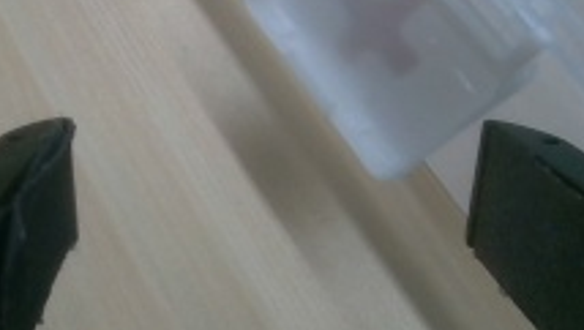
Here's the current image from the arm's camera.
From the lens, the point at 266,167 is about twenty-one centimetres away.
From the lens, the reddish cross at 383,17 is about sixteen centimetres away.
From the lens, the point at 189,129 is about twenty-one centimetres away.
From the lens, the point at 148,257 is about twenty centimetres away.
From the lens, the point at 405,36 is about fifteen centimetres away.
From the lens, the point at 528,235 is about nine centimetres away.
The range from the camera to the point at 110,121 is twenty-one centimetres.
